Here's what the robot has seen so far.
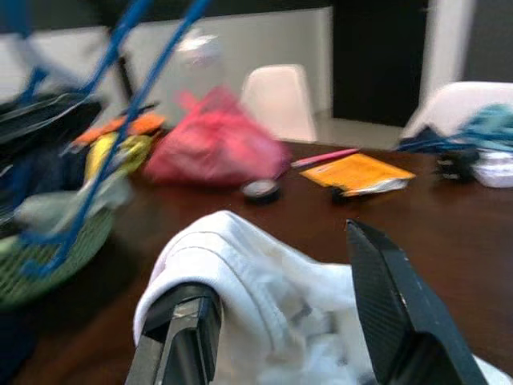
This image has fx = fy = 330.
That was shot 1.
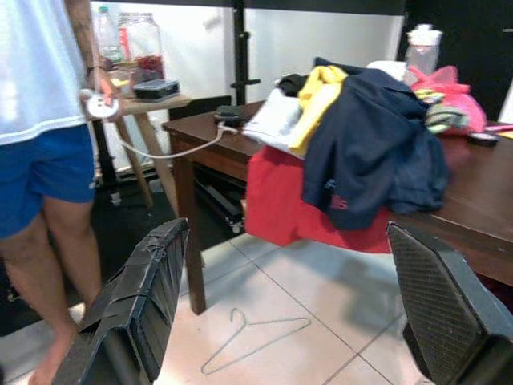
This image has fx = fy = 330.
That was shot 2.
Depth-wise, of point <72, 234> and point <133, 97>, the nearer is point <72, 234>.
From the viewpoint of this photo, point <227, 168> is 28 inches away.
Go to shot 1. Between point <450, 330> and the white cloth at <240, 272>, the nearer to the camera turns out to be point <450, 330>.
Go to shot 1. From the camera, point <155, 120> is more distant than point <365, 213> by 11 inches.
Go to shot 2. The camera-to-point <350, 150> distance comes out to 17 inches.
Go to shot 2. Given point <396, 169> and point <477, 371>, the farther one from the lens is point <396, 169>.
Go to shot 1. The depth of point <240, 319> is 4 inches.
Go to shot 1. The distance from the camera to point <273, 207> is 18 inches.
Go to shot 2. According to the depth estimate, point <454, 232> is 17 inches from the camera.
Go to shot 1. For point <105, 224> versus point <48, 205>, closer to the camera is point <48, 205>.
